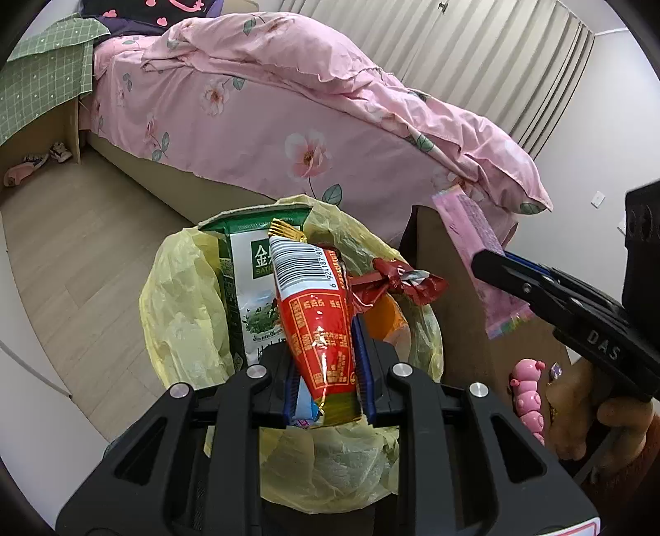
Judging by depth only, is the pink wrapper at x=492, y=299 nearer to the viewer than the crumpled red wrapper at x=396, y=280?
Yes.
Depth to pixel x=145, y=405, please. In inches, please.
16.5 in.
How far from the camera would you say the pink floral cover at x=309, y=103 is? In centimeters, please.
44.0 cm.
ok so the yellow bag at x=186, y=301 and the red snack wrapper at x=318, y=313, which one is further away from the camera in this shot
The yellow bag.
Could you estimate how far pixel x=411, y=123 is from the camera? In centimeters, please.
41.4 cm.
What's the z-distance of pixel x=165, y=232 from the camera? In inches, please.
29.8 in.
